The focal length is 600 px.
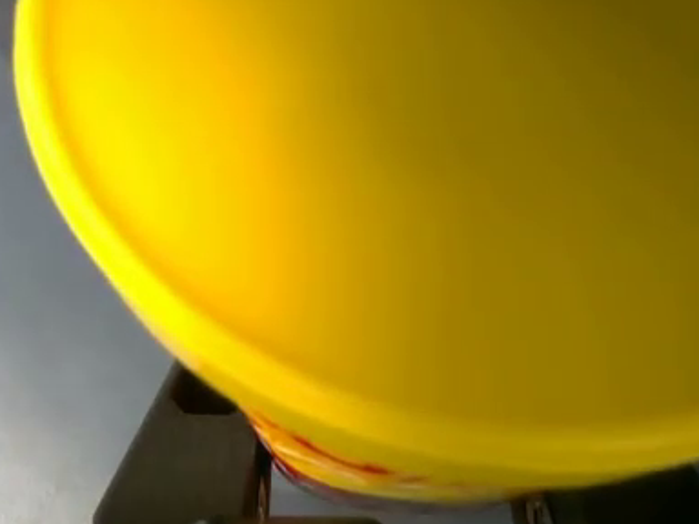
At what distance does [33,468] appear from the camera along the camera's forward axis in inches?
8.95

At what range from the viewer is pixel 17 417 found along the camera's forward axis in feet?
0.776

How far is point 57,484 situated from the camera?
0.224 meters

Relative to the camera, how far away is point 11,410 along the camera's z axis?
238 mm

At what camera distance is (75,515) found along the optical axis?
21.8 cm

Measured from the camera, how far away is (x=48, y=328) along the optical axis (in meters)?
0.254

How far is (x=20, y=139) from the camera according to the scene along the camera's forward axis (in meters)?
0.300

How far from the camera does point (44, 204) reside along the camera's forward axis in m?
0.282

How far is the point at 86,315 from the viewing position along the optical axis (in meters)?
0.255
